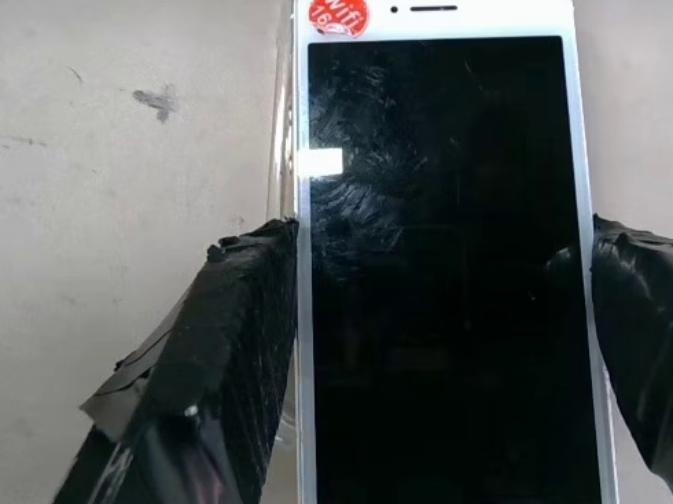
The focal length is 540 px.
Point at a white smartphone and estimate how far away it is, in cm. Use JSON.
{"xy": [453, 392], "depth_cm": 9.3}
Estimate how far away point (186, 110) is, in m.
0.112
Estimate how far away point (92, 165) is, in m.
0.109
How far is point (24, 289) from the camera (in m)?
0.105
